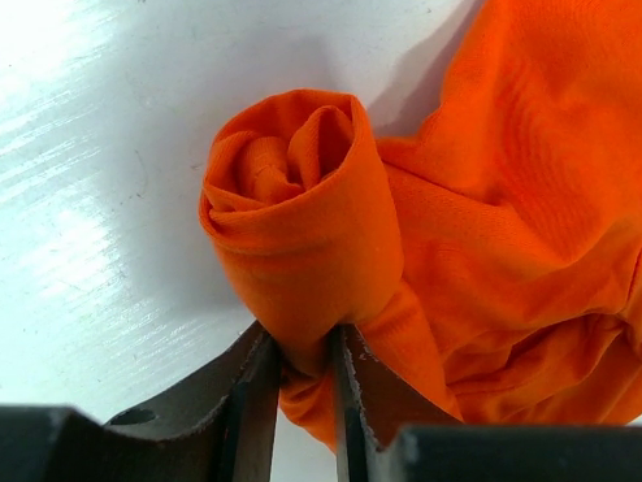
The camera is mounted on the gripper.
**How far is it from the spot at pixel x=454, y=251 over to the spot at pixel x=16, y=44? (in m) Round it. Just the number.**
0.12

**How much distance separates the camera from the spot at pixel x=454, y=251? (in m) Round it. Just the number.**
0.16

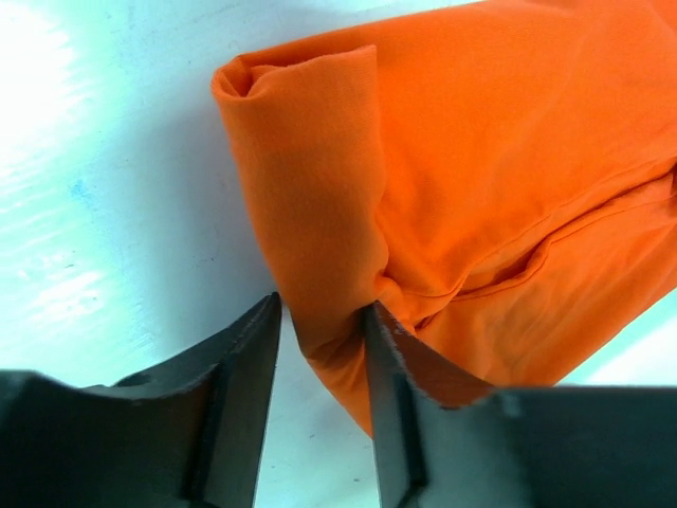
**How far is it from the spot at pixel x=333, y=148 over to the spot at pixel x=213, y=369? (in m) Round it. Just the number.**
0.07

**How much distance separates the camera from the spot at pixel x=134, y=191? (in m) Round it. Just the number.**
0.12

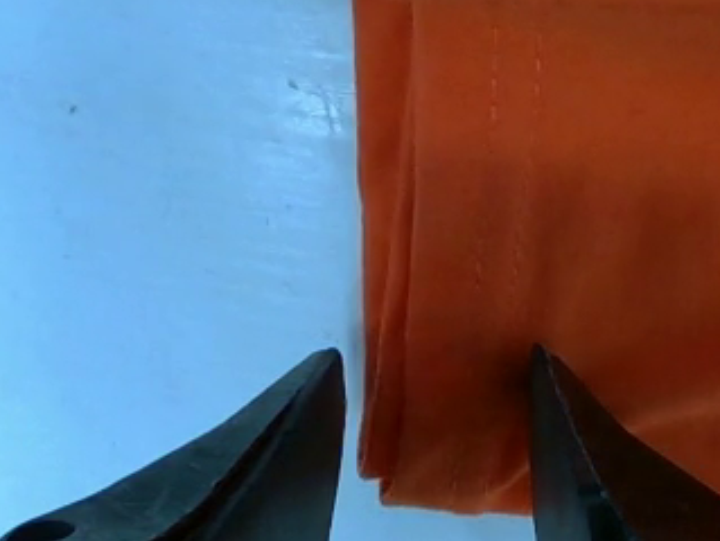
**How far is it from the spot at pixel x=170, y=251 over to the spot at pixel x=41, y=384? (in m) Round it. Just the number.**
0.05

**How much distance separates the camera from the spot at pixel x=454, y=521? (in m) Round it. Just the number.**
0.17

